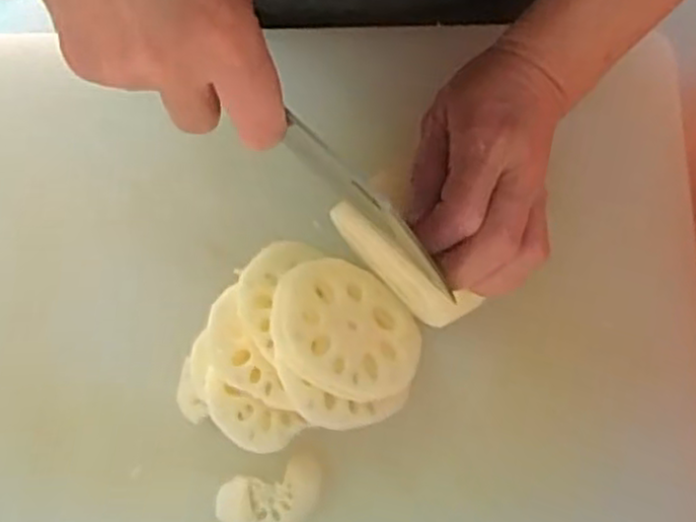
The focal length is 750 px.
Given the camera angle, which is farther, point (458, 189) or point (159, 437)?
point (159, 437)

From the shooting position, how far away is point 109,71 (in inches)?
9.58

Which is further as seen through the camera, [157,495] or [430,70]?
[430,70]

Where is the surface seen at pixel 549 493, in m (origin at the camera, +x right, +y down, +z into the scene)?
(0.106, 0.122, 0.401)

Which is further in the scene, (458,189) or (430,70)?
(430,70)

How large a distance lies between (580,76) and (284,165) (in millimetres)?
161

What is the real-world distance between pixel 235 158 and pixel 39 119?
11.8 centimetres

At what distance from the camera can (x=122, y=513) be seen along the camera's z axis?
38.6 centimetres

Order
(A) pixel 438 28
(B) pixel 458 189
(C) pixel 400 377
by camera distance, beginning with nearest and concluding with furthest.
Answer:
1. (B) pixel 458 189
2. (C) pixel 400 377
3. (A) pixel 438 28

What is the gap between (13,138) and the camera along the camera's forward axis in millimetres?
426

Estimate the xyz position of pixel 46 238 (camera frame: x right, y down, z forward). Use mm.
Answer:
(-170, -13, 419)

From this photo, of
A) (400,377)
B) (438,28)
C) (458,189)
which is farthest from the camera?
(438,28)

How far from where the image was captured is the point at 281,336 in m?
0.361

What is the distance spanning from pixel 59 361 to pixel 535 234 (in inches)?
10.28

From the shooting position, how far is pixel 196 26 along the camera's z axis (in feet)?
0.750

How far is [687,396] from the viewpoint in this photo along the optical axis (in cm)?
39.7

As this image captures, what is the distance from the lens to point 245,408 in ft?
1.216

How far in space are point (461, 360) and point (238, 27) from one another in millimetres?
239

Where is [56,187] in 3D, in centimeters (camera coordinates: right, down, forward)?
(-16.6, -4.2, 42.4)

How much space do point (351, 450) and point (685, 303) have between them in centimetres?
19.4

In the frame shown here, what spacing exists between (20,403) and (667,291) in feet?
1.159

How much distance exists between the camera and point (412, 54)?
0.434 meters

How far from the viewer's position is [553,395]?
0.410 metres
